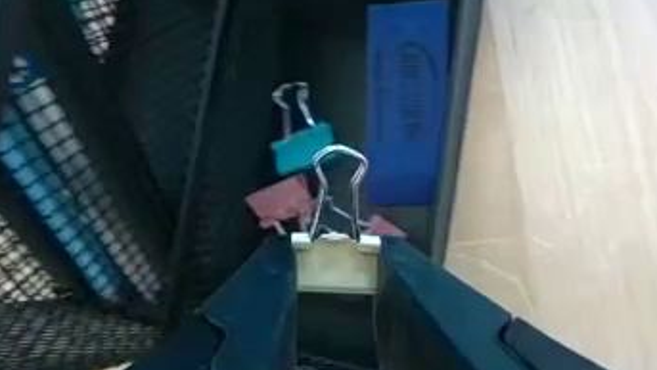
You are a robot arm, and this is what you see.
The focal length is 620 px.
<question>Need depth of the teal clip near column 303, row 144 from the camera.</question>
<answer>Around 0.167 m.</answer>
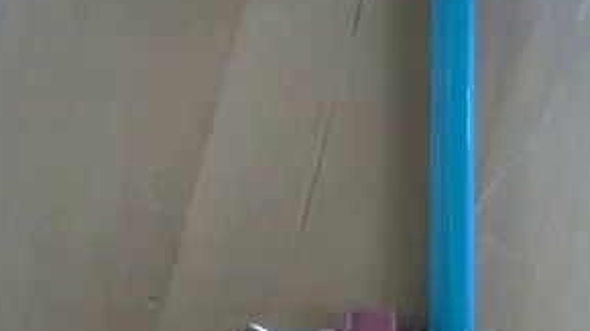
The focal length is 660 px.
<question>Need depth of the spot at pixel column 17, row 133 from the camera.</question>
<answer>Around 0.096 m.</answer>
